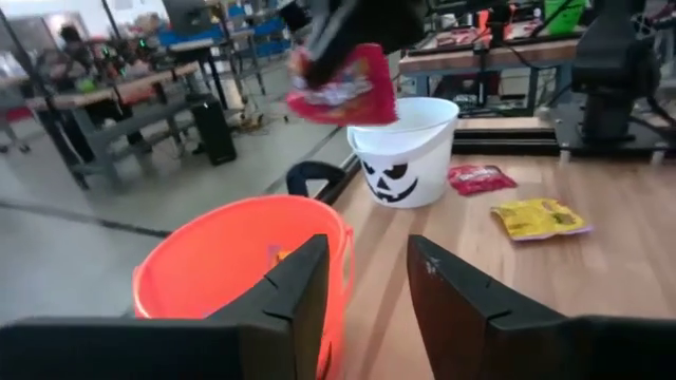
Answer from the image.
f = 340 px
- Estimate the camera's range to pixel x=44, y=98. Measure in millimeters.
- About 2781 millimeters from the camera.
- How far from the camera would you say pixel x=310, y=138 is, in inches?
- Maybe 135.0 inches.
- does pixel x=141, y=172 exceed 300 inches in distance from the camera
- no
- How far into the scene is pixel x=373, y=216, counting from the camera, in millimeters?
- About 461 millimeters from the camera.
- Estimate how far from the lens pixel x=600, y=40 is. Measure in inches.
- Pixel x=600, y=40 sits about 17.4 inches away.
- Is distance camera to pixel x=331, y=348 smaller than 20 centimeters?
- no
